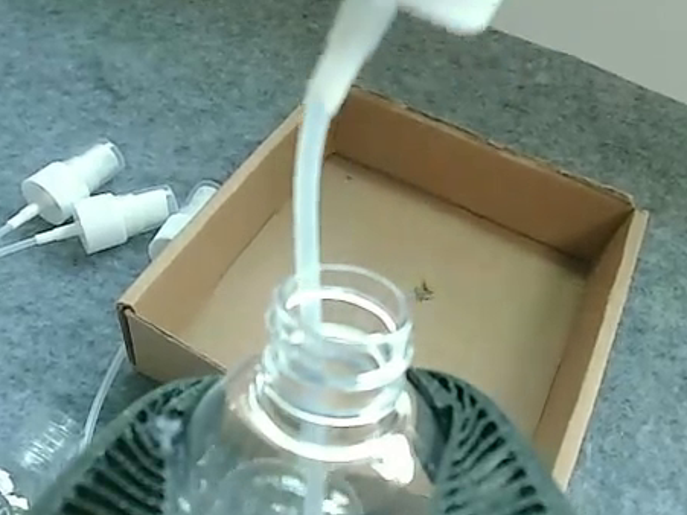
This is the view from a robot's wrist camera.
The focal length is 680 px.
The range from the camera to the cardboard box at pixel (597,294) is 273 mm.
The range from the camera to the surface at (15,185) is 309 mm.
The range from the camera to the surface at (15,348) is 258 mm.
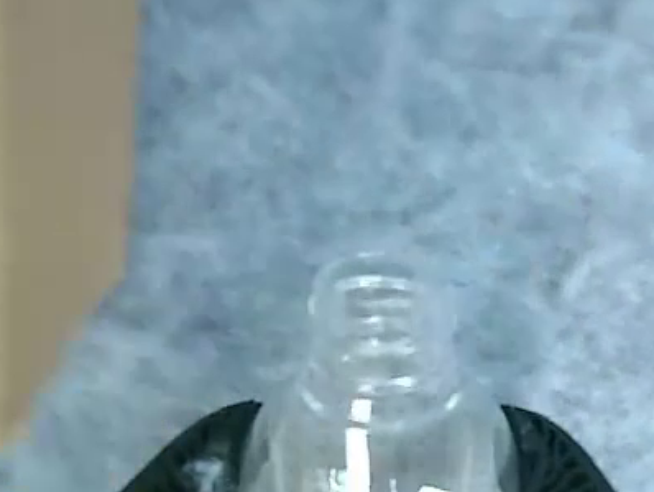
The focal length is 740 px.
The range from the camera to the surface at (612,454) is 122 mm.
The range from the camera to the surface at (651,176) is 99 mm.
The range from the camera to the surface at (147,175) is 110 mm.
